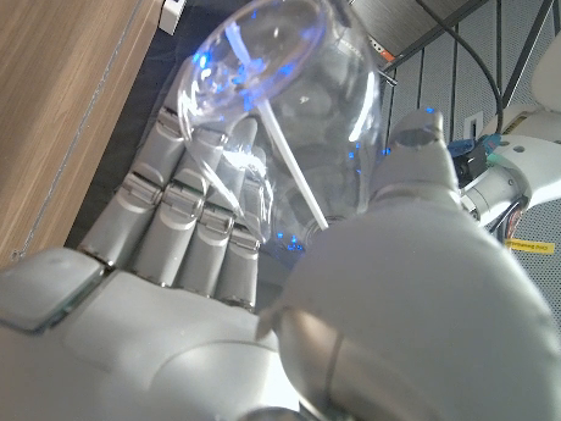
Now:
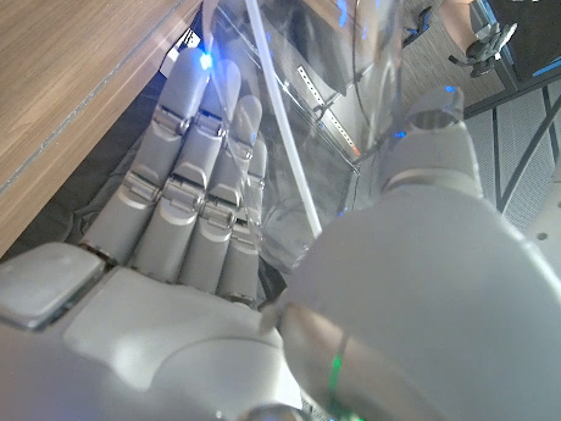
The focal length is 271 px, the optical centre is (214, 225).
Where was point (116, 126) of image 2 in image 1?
[131, 97]
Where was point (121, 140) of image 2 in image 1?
[139, 110]
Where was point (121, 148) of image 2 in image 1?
[141, 118]
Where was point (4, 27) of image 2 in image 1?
[36, 21]
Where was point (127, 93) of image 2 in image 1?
[135, 59]
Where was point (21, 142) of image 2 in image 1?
[63, 130]
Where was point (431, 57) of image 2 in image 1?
out of view
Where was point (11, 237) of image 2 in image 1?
[69, 222]
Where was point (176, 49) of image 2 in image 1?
out of view
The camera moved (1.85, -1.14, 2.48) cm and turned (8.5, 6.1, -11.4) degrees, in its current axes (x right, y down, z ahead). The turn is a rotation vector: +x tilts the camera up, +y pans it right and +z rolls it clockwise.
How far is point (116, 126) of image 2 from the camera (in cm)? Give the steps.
Same point in image 1: (131, 97)
Lens distortion: small, but non-square pixels can throw off triangulation
Depth by eye: about 74.4 cm
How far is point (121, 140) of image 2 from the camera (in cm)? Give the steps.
Same point in image 1: (139, 110)
Lens distortion: small, but non-square pixels can throw off triangulation
Depth by eye: about 74.3 cm
